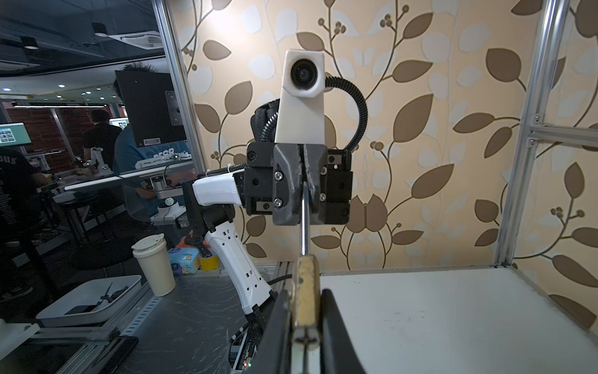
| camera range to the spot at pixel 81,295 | 109 centimetres |
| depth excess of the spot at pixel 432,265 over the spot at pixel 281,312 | 72 centimetres |
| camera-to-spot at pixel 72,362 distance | 55 centimetres |
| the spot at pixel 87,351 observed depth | 57 centimetres |
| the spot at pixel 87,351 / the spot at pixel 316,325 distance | 87 centimetres |
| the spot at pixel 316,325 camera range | 7 centimetres |
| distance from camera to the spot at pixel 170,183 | 80 centimetres |
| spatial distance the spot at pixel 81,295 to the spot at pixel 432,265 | 169 centimetres |
